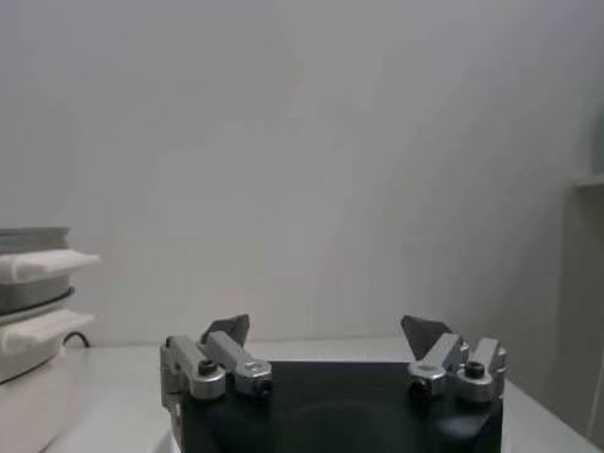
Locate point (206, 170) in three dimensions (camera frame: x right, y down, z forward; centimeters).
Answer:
(-17.4, -10.2, 73.7)

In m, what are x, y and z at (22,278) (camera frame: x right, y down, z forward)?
(-0.239, 0.045, 0.346)

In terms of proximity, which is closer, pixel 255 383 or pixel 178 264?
pixel 255 383

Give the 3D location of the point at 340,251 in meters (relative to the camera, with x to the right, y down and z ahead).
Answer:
(0.071, 0.047, 0.750)

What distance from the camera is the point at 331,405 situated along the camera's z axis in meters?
0.136

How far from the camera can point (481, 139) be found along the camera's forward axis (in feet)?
2.464

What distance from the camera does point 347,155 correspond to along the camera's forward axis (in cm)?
74.3

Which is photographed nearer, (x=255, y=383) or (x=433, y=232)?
(x=255, y=383)

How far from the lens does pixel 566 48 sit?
2.456 feet

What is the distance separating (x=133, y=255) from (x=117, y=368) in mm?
202

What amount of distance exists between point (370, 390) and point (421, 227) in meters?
0.642

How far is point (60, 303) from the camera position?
1.366 ft

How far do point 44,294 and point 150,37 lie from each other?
521mm

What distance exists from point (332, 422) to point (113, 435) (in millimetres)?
410

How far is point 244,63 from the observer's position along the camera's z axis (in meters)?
0.729

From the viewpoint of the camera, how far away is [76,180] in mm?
733

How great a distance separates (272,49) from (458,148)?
388 millimetres

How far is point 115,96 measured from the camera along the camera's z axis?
2.385ft

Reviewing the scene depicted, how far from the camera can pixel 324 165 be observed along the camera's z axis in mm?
743

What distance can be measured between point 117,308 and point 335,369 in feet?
2.251
